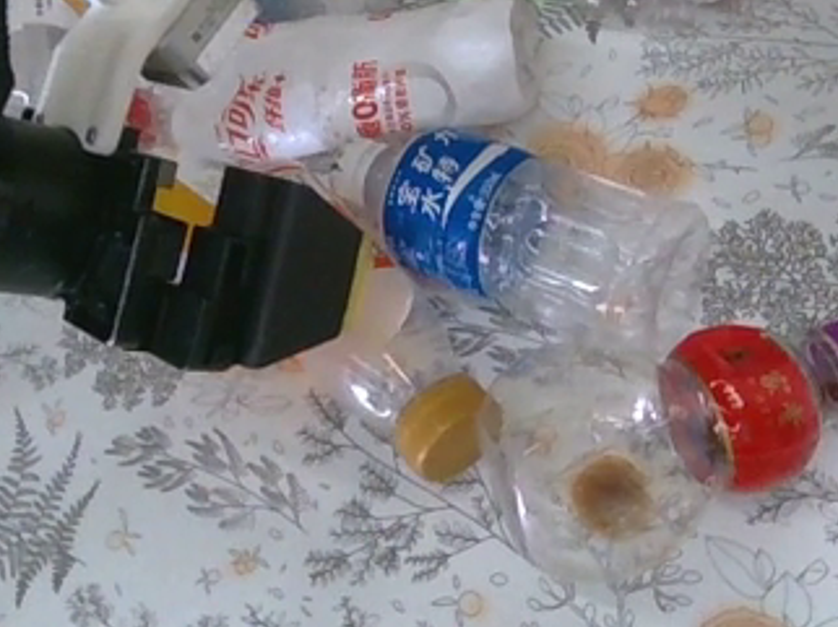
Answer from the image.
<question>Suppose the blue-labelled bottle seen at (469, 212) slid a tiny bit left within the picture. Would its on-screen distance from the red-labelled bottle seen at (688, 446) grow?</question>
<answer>Yes.</answer>
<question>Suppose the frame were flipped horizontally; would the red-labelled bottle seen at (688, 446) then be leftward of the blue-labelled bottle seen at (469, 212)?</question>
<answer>Yes.</answer>
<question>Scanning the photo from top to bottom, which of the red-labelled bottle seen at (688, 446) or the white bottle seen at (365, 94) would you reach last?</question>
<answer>The red-labelled bottle.</answer>
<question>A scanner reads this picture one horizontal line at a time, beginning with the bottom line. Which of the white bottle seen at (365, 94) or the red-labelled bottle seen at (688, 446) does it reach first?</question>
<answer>The red-labelled bottle.</answer>
